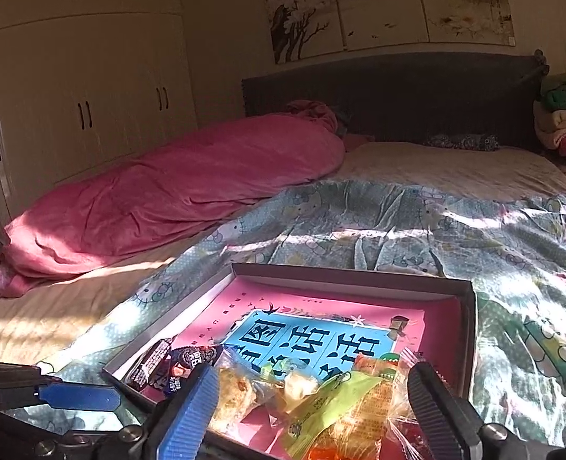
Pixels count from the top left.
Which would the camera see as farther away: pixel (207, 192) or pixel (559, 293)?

pixel (207, 192)

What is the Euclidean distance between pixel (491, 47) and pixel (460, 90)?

roughly 47 cm

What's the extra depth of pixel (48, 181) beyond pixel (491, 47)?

roughly 33 cm

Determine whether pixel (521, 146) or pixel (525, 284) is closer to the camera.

pixel (525, 284)

